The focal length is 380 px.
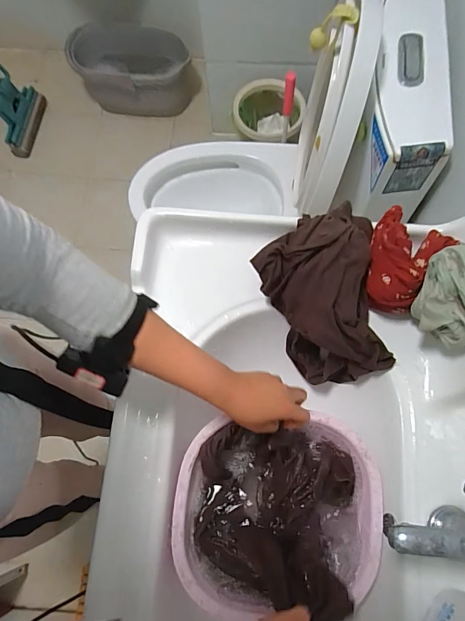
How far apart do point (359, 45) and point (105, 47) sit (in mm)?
1285

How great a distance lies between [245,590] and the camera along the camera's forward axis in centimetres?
42.5

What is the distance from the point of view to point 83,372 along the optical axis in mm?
390

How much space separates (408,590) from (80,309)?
0.49 m

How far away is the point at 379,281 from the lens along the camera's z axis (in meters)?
0.49

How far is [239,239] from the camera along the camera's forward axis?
562 millimetres

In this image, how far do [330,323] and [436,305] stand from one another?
124 mm

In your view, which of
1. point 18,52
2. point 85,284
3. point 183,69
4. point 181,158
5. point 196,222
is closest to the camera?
point 85,284

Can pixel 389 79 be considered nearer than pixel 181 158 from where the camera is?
Yes

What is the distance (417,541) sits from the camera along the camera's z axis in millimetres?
314

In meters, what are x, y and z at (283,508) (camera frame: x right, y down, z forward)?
(0.068, 0.264, 0.460)

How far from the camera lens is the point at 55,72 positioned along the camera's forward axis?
169.5 centimetres

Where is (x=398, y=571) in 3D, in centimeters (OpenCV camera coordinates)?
(20.9, 32.7, 41.2)

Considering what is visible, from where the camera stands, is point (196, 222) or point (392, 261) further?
point (196, 222)

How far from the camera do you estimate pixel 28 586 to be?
1023 millimetres

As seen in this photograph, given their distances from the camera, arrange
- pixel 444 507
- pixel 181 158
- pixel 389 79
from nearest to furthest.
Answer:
pixel 444 507
pixel 389 79
pixel 181 158

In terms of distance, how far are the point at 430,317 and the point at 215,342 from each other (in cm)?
28.0

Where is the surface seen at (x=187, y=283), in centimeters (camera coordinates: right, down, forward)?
(-6.1, -3.1, 54.9)

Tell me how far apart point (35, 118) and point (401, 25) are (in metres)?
1.43

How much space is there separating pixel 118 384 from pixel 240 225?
11.21 inches

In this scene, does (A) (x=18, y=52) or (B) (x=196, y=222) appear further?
(A) (x=18, y=52)

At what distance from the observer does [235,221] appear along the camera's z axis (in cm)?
56.0

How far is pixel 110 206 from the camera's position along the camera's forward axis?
1643 millimetres
